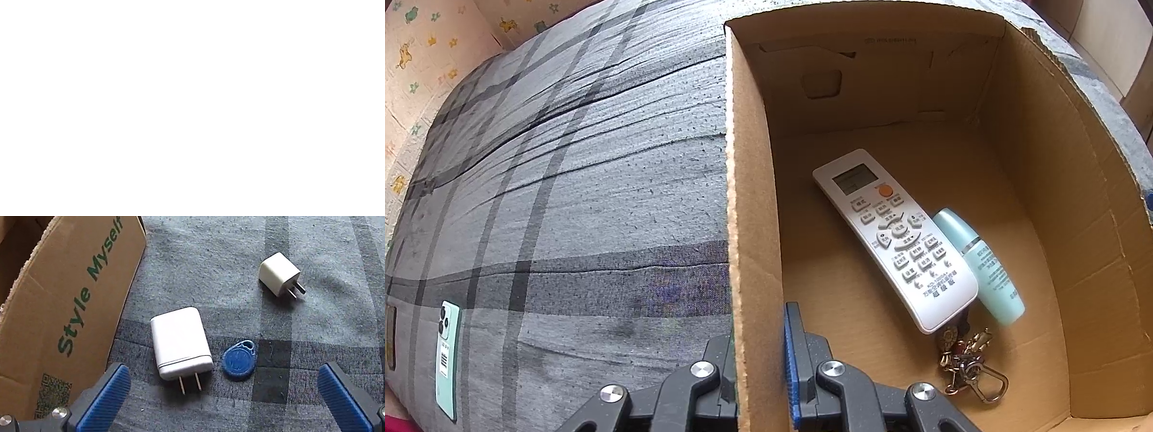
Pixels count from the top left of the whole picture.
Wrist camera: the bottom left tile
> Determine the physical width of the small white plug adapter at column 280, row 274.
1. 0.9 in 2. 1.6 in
2.
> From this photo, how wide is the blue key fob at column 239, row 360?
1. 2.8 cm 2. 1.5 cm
1.
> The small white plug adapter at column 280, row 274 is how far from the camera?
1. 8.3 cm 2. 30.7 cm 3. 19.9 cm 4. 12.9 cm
3.
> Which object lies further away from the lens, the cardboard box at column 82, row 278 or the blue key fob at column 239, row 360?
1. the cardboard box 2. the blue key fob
2.
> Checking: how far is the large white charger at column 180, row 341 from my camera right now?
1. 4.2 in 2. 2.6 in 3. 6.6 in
3.
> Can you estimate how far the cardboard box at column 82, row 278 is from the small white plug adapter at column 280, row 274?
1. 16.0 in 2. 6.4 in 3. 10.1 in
2.
